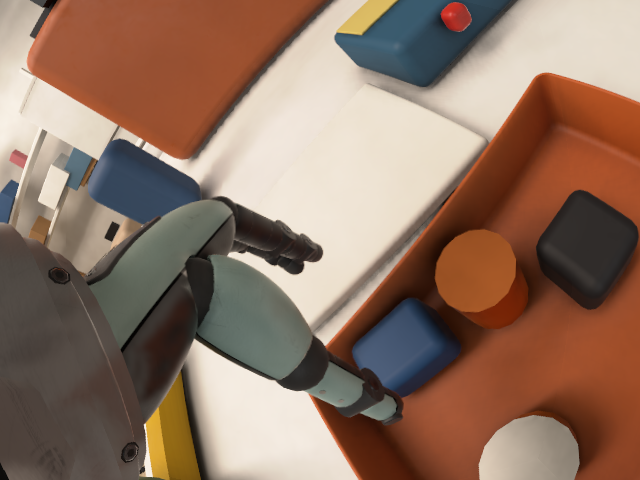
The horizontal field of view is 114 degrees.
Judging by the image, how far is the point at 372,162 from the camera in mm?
293

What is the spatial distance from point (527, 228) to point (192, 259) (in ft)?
0.654

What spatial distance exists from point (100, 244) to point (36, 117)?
7.400ft

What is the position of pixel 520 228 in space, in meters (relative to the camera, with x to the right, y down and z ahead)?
(0.133, -0.008, 0.186)

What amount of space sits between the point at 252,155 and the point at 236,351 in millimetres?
489

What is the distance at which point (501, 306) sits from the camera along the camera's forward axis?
0.454 ft

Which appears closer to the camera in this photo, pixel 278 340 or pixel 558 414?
pixel 278 340

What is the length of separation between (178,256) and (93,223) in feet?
14.117

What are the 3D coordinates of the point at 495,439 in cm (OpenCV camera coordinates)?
(8.6, 9.8, 12.1)

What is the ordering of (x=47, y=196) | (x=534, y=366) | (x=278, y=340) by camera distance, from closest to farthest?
(x=278, y=340) → (x=534, y=366) → (x=47, y=196)

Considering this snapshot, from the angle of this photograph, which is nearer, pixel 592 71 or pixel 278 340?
pixel 278 340

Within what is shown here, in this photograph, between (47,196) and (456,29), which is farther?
(47,196)

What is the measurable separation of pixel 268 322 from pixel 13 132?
4.200 metres

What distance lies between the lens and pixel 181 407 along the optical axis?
1.135 ft

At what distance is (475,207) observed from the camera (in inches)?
7.42

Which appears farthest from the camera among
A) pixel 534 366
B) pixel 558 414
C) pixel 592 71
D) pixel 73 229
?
pixel 73 229

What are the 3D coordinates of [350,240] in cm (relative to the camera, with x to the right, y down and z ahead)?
(2.6, 0.0, 27.2)

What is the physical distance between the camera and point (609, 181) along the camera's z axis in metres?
0.148

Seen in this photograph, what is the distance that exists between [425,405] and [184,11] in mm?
797

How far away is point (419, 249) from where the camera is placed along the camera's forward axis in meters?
0.182

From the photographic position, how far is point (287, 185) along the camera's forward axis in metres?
0.377

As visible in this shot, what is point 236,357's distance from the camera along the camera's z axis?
3.09 inches

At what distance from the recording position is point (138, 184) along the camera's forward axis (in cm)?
48.5
